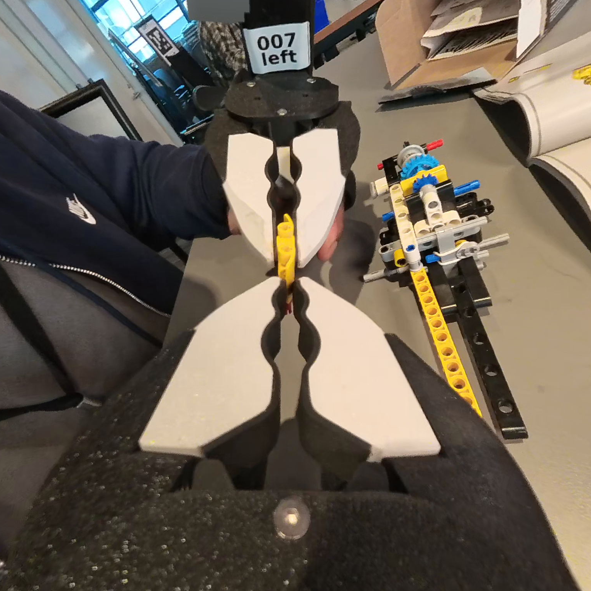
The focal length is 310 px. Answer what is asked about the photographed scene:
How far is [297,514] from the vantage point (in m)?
0.051

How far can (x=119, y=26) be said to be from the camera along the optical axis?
149.05 inches

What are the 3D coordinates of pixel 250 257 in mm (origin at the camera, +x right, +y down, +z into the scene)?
(-46, -38, 319)

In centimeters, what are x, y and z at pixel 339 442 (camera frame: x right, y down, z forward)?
(1.0, 3.2, 6.7)

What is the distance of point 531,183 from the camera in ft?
0.693

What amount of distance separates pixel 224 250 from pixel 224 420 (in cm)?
30.4

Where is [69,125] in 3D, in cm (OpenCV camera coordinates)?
(-50.1, -37.6, 69.2)

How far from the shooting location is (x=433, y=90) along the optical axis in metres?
0.338

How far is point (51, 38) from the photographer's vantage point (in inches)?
107.70

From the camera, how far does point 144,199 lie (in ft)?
1.189

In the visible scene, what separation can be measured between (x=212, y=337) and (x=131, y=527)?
0.051 meters

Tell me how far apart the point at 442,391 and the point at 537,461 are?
0.279 feet

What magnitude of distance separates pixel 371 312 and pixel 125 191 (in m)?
0.306

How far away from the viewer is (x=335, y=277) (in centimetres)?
24.3

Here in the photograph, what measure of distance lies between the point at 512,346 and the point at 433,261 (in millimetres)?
60

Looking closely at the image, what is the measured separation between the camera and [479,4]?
36.4cm

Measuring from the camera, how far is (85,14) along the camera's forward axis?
3.217 meters

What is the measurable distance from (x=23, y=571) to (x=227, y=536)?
31 mm
